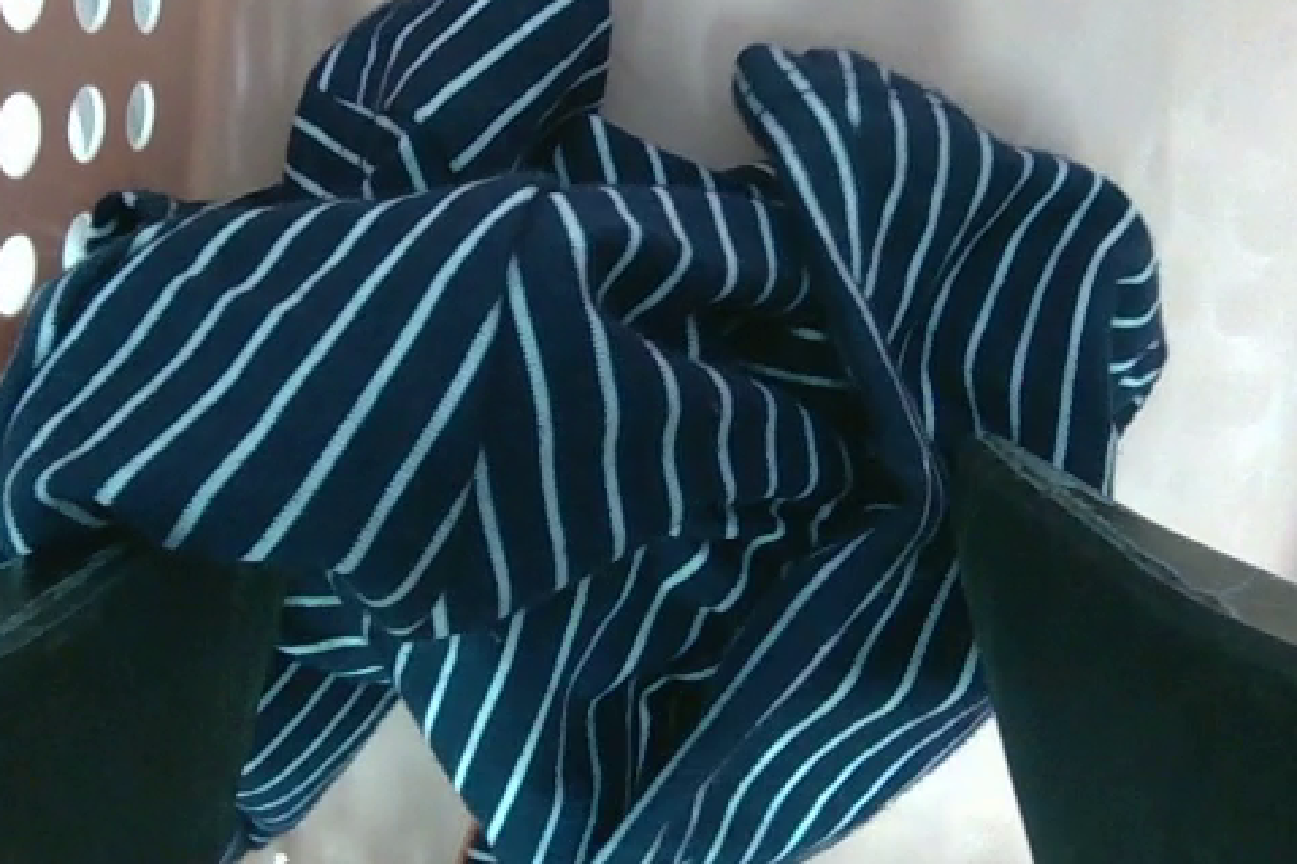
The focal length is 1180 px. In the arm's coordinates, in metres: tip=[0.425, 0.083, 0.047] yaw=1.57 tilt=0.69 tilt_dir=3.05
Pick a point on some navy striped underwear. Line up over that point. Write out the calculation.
Navy striped underwear: at (572, 404)
Going straight down, the gripper lands at: (617, 458)
Error right in the picture: about -0.006 m
Error up in the picture: about 0.016 m
Picture right, in the arm's axes = (cos(yaw), sin(yaw)) = (cos(1.57), sin(1.57)) = (0.001, 1.000)
Picture up, in the arm's axes = (-sin(yaw), cos(yaw)) = (-1.000, 0.001)
Move = error right * picture right + error up * picture up = -0.006 * (0.001, 1.000) + 0.016 * (-1.000, 0.001) = (-0.016, -0.006) m
Target = tip + move = (0.425, 0.083) + (-0.016, -0.006) = (0.409, 0.077) m
Distance to move = sqrt((-0.016)^2 + (-0.006)^2) = 0.017 m
Lined up before the move (within 0.02 m)? 0.017 < 0.02, so yes
